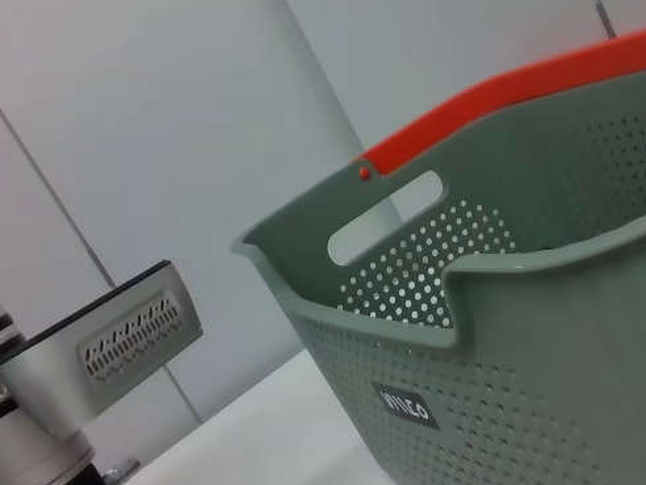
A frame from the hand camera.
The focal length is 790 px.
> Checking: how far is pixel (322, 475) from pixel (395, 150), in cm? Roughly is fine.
Approximately 25 cm.
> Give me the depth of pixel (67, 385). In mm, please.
Approximately 381 mm.
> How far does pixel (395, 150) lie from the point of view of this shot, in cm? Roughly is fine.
I'd estimate 61 cm.
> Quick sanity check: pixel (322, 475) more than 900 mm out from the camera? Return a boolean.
False
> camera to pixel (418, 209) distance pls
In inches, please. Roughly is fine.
Maybe 34 in.
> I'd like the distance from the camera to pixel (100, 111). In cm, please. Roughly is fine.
Close to 79 cm.
